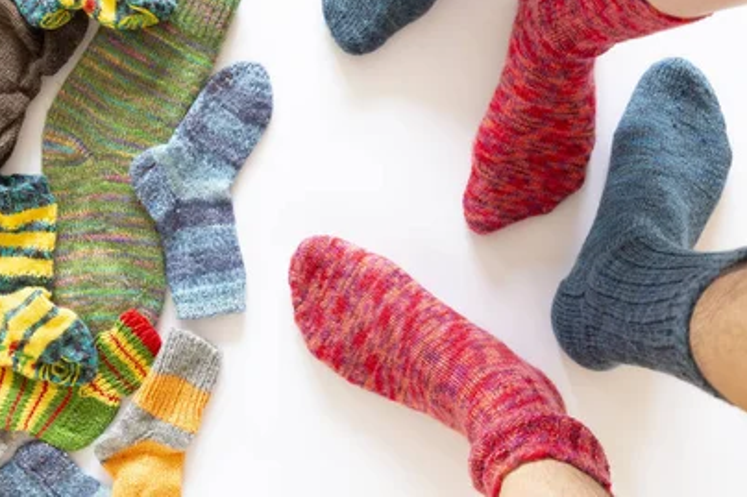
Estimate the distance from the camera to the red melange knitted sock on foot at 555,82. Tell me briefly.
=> Roughly 97.4cm.
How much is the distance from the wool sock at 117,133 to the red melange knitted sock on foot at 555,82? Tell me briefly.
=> The distance is about 34.8cm.
